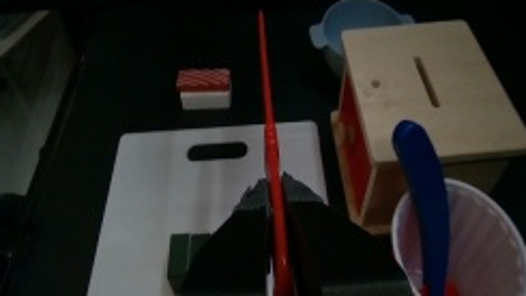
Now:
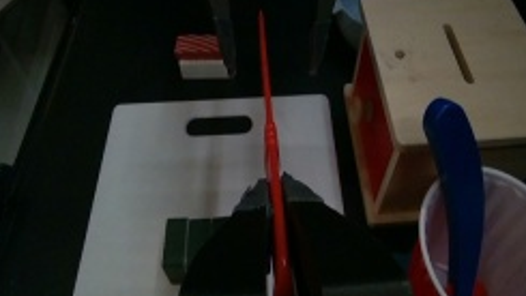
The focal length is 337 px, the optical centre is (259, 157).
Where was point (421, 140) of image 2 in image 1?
[393, 157]
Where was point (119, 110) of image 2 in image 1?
[125, 138]
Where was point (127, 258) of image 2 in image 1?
[134, 272]
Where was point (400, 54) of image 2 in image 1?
[376, 83]
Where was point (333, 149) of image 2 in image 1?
[322, 169]
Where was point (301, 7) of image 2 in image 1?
[291, 43]
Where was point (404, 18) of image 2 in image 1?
[380, 52]
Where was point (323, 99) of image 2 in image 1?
[312, 125]
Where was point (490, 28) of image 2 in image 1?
[454, 60]
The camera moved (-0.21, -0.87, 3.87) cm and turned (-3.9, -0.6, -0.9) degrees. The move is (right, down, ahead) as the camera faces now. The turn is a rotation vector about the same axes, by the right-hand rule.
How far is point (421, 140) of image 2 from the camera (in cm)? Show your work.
In image 1: (393, 157)
Lens distortion: small
With the camera's turn undone = (393, 157) rotated by (3.9, 0.6, 0.9) degrees = (398, 136)
Disparity in x = 398 - 421 = -23 px
Pixels from centre = 398 - 259 = 139 px
Depth = (focal length × move right - pixels from centre × move ahead) / disparity = (337 × (-0.21) - 139 × 3.87) / (-23) = (-70.77 - 537.93) / (-23) = -608.7 / (-23) = 26.5 cm
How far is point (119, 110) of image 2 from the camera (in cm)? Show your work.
In image 1: (125, 138)
Lens distortion: small, but non-square pixels can throw off triangulation
Estimated depth ≈ 43.1 cm
